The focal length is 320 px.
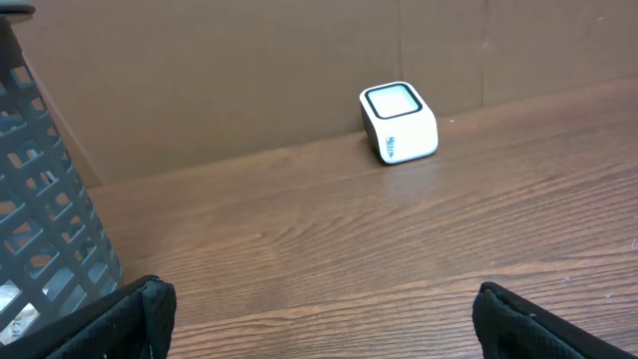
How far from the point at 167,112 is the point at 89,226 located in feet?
1.300

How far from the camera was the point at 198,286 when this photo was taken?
13.73 inches

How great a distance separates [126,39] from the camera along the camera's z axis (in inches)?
21.77

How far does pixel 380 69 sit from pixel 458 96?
0.159 m

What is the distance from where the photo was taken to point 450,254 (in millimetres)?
319

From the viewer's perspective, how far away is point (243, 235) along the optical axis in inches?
16.18

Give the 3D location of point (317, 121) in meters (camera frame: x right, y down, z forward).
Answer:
(-0.005, -0.115, 0.628)

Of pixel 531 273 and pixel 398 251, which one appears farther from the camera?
pixel 398 251

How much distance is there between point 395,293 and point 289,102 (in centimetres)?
42.3

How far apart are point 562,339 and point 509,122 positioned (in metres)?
0.557

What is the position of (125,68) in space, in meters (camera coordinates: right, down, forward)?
(-0.352, -0.202, 0.579)

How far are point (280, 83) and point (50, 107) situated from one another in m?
0.446

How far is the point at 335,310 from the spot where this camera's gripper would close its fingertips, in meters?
0.212

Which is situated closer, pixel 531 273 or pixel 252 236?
pixel 531 273

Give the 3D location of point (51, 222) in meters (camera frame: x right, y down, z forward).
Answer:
(-0.196, 0.031, 0.234)

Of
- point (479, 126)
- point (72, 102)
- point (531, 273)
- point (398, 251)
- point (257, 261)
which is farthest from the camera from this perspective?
point (72, 102)

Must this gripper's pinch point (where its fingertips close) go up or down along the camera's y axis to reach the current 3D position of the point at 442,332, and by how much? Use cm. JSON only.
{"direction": "down", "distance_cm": 8.6}

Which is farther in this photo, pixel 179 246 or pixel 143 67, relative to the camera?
pixel 143 67

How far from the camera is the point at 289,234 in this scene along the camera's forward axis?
395 millimetres

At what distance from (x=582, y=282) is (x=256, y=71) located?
1.761 ft

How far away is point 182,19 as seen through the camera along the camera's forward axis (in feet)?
1.761

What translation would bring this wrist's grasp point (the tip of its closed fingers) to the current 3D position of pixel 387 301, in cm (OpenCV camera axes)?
(6.0, 7.4, 19.1)

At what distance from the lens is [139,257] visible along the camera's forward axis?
41.5 cm

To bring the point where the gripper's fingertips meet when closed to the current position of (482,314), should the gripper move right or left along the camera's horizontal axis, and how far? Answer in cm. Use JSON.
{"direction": "right", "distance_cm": 4.7}

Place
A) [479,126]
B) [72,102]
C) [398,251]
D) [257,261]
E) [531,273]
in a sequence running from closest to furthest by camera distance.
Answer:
[531,273], [398,251], [257,261], [479,126], [72,102]

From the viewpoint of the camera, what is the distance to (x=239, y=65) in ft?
1.889

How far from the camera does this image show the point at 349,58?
0.570 meters
